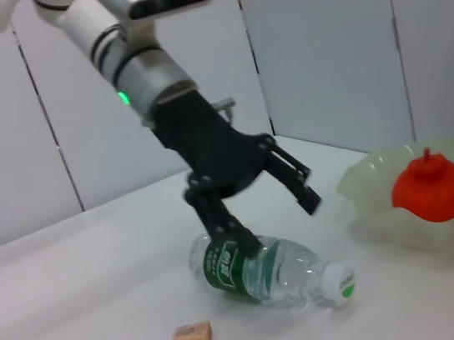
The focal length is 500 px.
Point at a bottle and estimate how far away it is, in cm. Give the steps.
Location: (286, 277)
Edges: (265, 302), (278, 239)
Apparent size = √((278 − 265)² + (302 − 239)²) = 64 px
True size ≈ 5.9 cm
Distance from the camera = focal length × true size / apparent size = 500 × 5.9 / 64 = 46.1 cm
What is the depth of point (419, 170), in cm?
55.1
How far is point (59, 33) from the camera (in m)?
0.856
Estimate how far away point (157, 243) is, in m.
0.695
